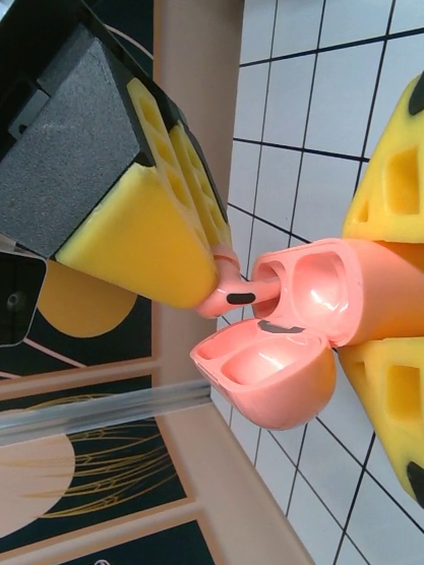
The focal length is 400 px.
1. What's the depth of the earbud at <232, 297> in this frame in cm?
Approximately 10.7 cm
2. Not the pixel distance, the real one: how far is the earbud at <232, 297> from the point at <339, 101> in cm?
Approximately 37.8 cm
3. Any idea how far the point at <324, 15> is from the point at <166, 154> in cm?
Approximately 41.2 cm
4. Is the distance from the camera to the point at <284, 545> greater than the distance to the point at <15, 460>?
No
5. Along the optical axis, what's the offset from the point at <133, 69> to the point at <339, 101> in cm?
Approximately 27.5 cm
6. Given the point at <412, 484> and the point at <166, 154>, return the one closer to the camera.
The point at <412, 484>
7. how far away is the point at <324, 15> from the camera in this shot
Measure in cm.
Approximately 42.2 cm
